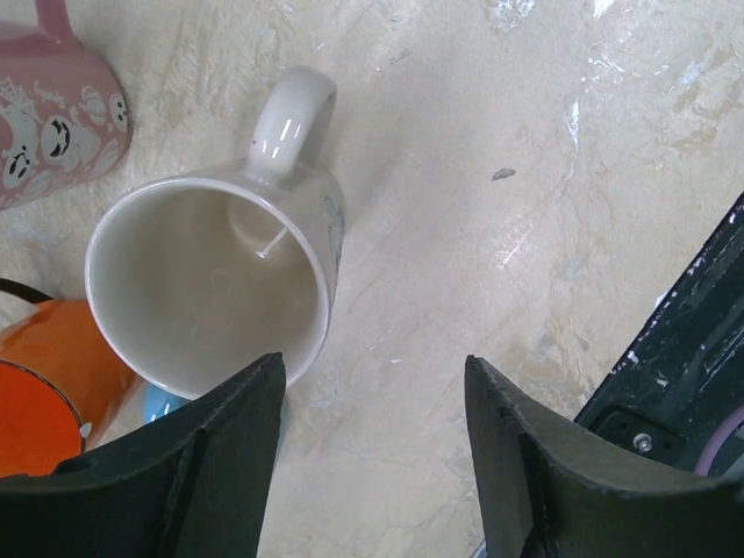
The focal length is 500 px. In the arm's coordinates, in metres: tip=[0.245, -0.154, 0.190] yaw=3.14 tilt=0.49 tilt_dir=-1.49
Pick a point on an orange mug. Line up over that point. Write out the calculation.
Orange mug: at (21, 401)
Where the gripper would land: (397, 222)
Offset right in the picture ≈ -0.212 m
Offset up in the picture ≈ -0.088 m
Picture right, in the arm's axes = (cos(yaw), sin(yaw)) = (cos(3.14), sin(3.14)) = (-1.000, 0.002)
Picture up, in the arm's axes = (-sin(yaw), cos(yaw)) = (-0.002, -1.000)
Move = offset right × picture right + offset up × picture up = -0.212 × (-1.000, 0.002) + (-0.088) × (-0.002, -1.000) = (0.212, 0.088) m
Goal = tip + move = (0.245, -0.154) + (0.212, 0.088) = (0.457, -0.066) m
Length of the move = √(0.212² + 0.088²) = 0.230 m
Lined up before moving (within 0.02 m)? 0.230 ≥ 0.02, so no
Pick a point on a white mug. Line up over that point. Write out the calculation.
White mug: at (172, 256)
Where the gripper would land: (397, 222)
Offset right in the picture ≈ -0.092 m
Offset up in the picture ≈ 0.011 m, after correcting for the viewing angle (in raw pixels, the point is below the landing spot)
Picture right, in the arm's axes = (cos(yaw), sin(yaw)) = (cos(3.14), sin(3.14)) = (-1.000, 0.002)
Picture up, in the arm's axes = (-sin(yaw), cos(yaw)) = (-0.002, -1.000)
Move = offset right × picture right + offset up × picture up = -0.092 × (-1.000, 0.002) + 0.011 × (-0.002, -1.000) = (0.092, -0.011) m
Goal = tip + move = (0.245, -0.154) + (0.092, -0.011) = (0.337, -0.165) m
Length of the move = √(0.092² + (-0.011)²) = 0.093 m
Lined up before moving (within 0.02 m)? 0.093 ≥ 0.02, so no
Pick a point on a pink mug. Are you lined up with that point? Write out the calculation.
Pink mug: at (14, 119)
Where the gripper would land: (397, 222)
Offset right in the picture ≈ -0.152 m
Offset up in the picture ≈ 0.066 m
Picture right, in the arm's axes = (cos(yaw), sin(yaw)) = (cos(3.14), sin(3.14)) = (-1.000, 0.002)
Picture up, in the arm's axes = (-sin(yaw), cos(yaw)) = (-0.002, -1.000)
Move = offset right × picture right + offset up × picture up = -0.152 × (-1.000, 0.002) + 0.066 × (-0.002, -1.000) = (0.152, -0.066) m
Goal = tip + move = (0.245, -0.154) + (0.152, -0.066) = (0.397, -0.220) m
Length of the move = √(0.152² + (-0.066)²) = 0.166 m
Lined up (within 0.02 m)? 0.166 ≥ 0.02, so no
